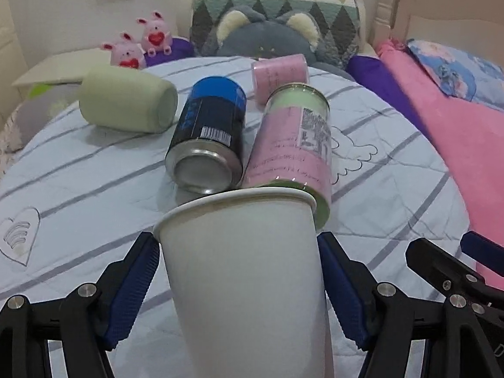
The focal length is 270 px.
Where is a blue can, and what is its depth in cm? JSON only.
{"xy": [208, 134], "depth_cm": 20.3}
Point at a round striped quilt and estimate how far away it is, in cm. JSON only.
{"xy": [76, 184], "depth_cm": 23.9}
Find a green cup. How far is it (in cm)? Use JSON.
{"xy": [128, 104], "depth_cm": 26.4}
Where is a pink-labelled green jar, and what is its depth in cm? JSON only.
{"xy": [293, 145], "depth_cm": 18.2}
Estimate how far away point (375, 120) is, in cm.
31.2
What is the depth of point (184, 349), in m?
0.139
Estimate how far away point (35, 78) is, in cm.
111.6
